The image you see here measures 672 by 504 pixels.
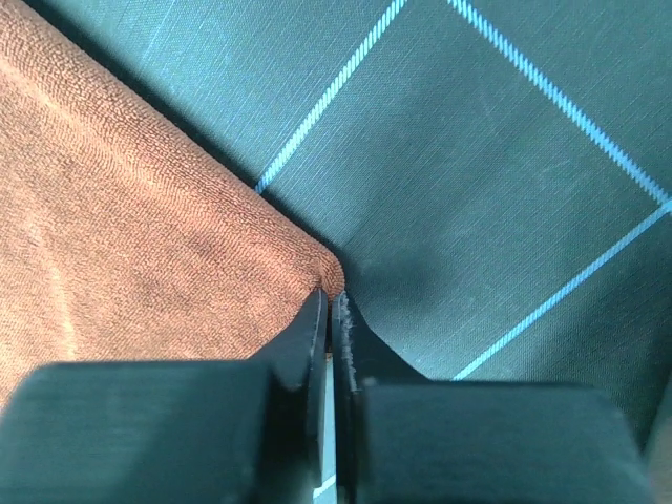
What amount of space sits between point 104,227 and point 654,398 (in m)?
0.22

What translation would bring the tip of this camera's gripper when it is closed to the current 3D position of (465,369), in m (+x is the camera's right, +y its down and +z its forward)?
(0.053, 0.028, 0.010)

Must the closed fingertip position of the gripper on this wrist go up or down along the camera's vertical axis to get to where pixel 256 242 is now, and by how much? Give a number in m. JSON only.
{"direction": "up", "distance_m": 0.021}

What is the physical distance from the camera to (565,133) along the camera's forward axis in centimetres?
12.6

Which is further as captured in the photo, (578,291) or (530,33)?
(578,291)

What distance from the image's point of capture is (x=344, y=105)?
0.13 metres

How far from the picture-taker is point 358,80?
128 millimetres

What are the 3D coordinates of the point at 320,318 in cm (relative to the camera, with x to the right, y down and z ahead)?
(-0.5, 1.9, 11.4)

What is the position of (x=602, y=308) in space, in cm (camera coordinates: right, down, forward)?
(9.4, 2.0, 14.4)

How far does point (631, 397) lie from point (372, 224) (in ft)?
0.39

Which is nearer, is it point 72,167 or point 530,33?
point 530,33

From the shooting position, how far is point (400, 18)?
0.12 meters

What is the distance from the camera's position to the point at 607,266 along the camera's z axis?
0.14 metres

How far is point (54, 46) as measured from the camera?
0.13 metres

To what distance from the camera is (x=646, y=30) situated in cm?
11.4

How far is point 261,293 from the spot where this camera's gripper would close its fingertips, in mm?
26

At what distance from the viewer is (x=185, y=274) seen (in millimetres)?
156

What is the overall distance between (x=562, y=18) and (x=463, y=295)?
0.297 feet

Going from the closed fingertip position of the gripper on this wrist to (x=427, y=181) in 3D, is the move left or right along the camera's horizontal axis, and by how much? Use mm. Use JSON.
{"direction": "right", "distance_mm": 33}

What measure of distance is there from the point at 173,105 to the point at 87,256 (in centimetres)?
6.8

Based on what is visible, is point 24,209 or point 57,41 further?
point 24,209

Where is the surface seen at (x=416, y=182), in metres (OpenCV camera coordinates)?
(0.026, -0.023, 0.137)

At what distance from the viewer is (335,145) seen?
13.5 centimetres

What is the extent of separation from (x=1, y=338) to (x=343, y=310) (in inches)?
6.38

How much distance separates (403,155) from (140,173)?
0.295ft
